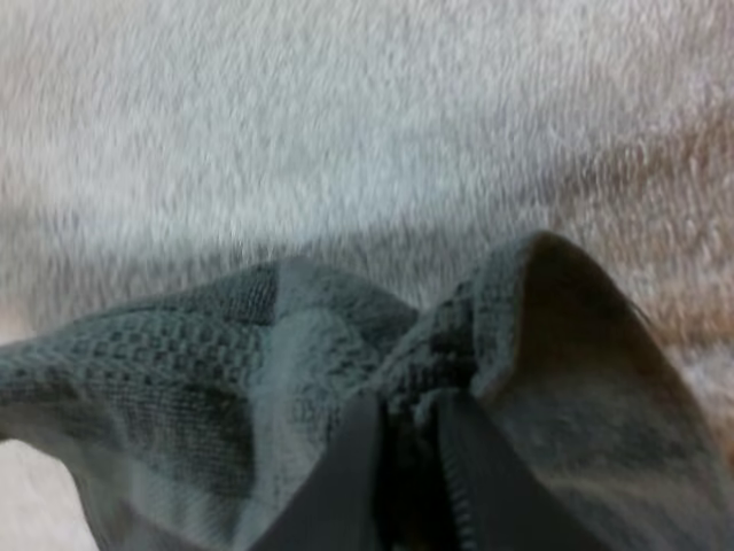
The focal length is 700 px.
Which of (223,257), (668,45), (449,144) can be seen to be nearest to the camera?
(668,45)

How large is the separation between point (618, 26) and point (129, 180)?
0.20 m

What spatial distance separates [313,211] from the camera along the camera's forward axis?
0.24 meters

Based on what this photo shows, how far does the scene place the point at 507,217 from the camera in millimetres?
208

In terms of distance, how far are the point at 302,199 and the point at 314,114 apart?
0.03m

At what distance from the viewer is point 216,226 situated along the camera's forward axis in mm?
269

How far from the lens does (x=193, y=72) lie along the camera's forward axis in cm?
26.2

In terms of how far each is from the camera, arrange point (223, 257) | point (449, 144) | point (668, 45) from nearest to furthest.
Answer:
point (668, 45)
point (449, 144)
point (223, 257)

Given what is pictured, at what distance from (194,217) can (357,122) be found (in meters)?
0.08

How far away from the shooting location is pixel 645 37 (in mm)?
182

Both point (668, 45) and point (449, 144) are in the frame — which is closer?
point (668, 45)

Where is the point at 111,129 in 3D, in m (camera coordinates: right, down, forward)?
(-0.109, -0.065, 0.290)

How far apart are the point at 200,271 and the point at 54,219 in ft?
0.30

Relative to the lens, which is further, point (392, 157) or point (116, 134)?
point (116, 134)

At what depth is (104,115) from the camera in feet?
0.95

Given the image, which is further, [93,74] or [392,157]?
[93,74]

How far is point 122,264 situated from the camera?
0.989ft

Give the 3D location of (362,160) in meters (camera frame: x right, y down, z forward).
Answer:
(-0.004, -0.042, 0.231)

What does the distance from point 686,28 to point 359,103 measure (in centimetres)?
9.8

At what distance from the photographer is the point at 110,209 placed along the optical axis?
0.30 m

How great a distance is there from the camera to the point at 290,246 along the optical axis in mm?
252

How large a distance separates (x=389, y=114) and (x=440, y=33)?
0.03 m

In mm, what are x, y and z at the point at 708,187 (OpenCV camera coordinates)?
(85, -25, 180)
